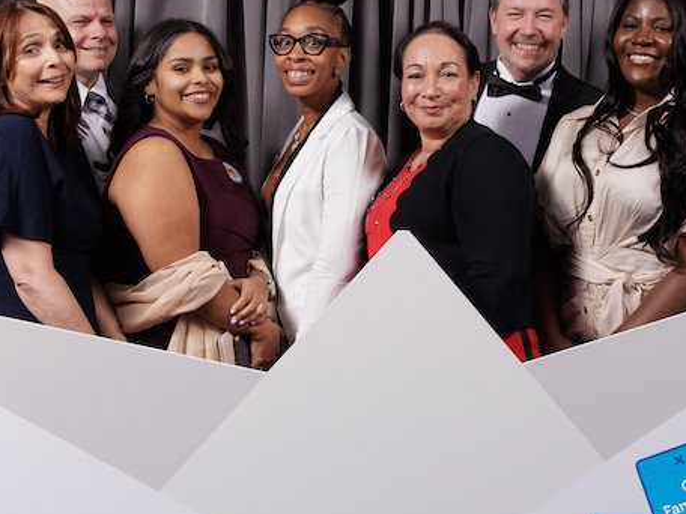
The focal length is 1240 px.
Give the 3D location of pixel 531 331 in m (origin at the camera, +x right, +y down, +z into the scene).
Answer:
(0.35, 0.14, 2.26)

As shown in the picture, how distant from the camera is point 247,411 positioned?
1.88 metres

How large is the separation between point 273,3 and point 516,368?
153 centimetres

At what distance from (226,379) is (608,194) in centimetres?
91

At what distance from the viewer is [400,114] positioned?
3.07 metres

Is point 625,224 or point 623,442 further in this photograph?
point 625,224

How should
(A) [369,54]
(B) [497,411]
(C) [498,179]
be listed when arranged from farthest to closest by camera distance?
(A) [369,54] → (C) [498,179] → (B) [497,411]

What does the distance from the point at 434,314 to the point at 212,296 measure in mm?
711

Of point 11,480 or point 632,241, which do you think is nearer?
point 11,480

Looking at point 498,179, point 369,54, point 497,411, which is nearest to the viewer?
point 497,411

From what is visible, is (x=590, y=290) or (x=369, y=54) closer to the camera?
(x=590, y=290)

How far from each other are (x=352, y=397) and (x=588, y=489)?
38 centimetres

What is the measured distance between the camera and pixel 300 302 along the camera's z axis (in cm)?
251

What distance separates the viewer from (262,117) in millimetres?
3093

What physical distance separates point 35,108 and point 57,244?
28cm

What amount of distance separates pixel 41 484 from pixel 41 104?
819mm

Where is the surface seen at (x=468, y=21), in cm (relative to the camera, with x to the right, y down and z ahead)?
(31, -58, 302)

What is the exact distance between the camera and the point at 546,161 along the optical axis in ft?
8.31

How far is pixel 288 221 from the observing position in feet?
8.34

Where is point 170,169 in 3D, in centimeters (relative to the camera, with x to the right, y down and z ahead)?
(-34, -18, 246)

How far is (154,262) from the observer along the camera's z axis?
246 centimetres

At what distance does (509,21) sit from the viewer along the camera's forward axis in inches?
104

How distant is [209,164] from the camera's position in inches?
100
